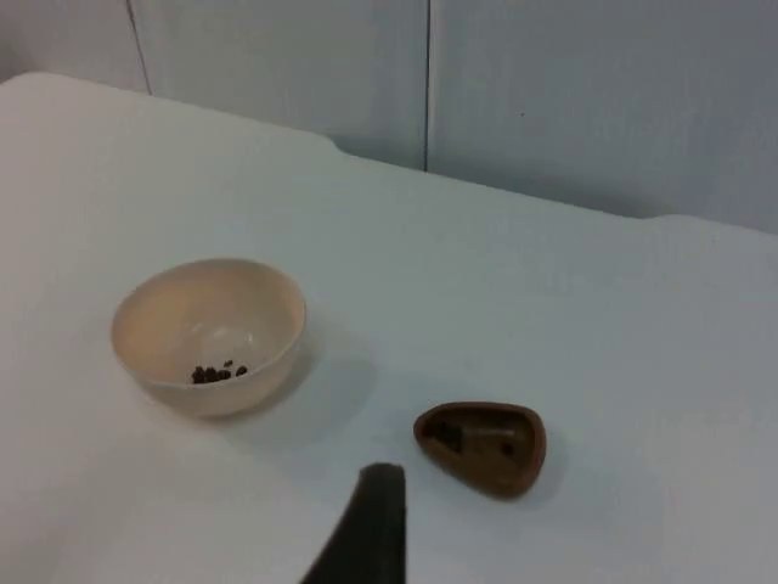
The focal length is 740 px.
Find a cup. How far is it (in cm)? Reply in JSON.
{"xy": [484, 448], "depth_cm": 53.9}
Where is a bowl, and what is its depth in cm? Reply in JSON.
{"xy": [208, 318], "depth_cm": 62.4}
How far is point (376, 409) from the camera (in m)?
0.578
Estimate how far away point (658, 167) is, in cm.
75.9
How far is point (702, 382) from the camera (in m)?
0.599
